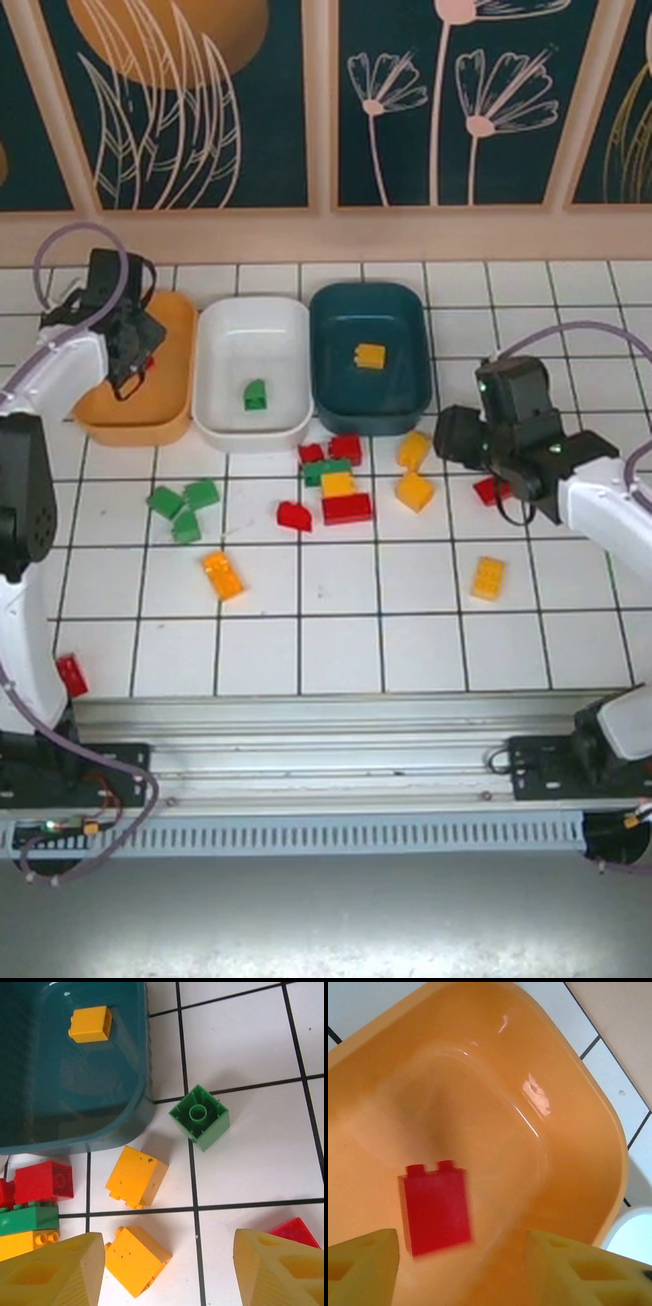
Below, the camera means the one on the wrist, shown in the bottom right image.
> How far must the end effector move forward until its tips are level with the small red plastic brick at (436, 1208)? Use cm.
6
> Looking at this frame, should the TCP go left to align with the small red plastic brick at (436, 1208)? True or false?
true
